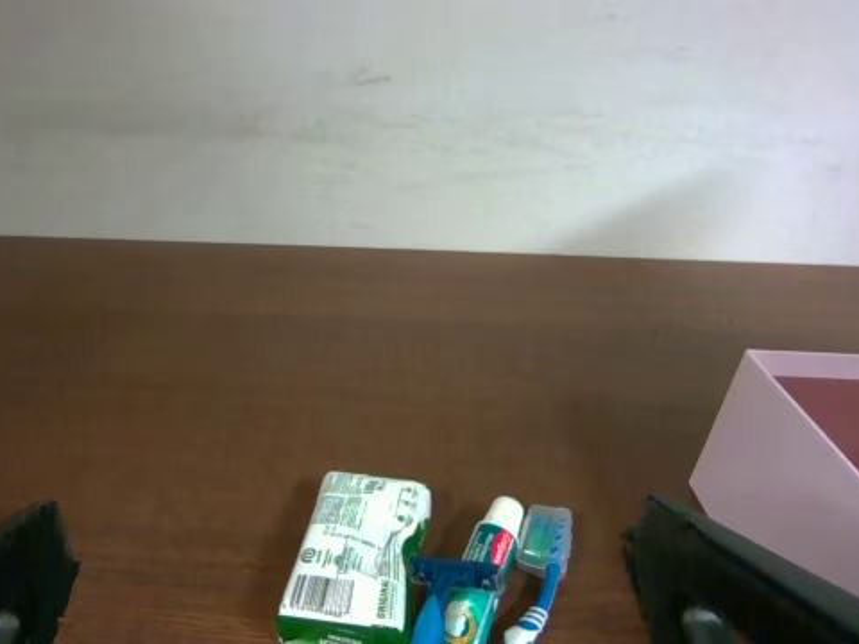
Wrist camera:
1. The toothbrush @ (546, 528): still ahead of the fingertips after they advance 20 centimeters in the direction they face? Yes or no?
no
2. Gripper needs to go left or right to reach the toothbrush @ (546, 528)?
Should be right.
